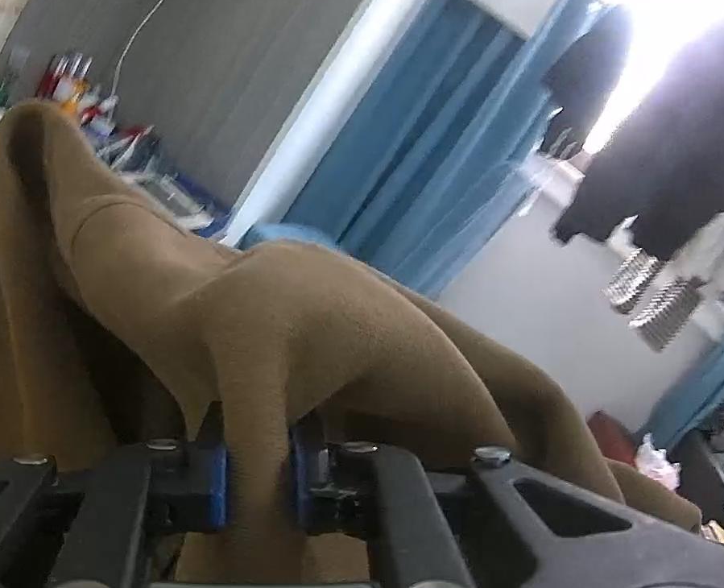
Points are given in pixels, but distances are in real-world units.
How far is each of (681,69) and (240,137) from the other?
0.992 metres

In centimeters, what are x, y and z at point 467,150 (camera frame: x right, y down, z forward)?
(36.2, -47.6, 198.6)

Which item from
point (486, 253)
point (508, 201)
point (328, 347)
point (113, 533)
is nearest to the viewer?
point (113, 533)

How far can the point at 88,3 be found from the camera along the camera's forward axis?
101.1 centimetres

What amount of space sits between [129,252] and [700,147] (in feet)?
4.188

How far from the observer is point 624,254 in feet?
7.077

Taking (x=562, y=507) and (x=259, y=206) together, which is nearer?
(x=562, y=507)

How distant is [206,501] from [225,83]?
127.4 centimetres

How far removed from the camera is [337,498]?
101 mm

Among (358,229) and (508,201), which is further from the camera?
(358,229)

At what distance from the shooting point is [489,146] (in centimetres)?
200.1

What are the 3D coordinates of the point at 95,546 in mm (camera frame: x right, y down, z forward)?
(-32, 32, 66)

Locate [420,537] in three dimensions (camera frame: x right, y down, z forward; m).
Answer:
(0.008, 0.031, 0.074)

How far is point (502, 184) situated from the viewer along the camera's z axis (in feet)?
4.499

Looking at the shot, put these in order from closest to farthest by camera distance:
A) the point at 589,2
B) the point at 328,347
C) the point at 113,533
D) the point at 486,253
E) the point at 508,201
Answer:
1. the point at 113,533
2. the point at 328,347
3. the point at 508,201
4. the point at 589,2
5. the point at 486,253

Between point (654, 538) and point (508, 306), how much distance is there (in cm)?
226.1

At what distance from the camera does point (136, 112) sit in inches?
49.48

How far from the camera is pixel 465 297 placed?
2277 mm

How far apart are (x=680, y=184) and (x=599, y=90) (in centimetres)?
57.8

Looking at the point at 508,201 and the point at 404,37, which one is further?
the point at 404,37

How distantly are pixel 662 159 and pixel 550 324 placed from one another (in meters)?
1.186

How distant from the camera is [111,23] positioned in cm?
111.9

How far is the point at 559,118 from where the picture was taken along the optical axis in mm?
1700
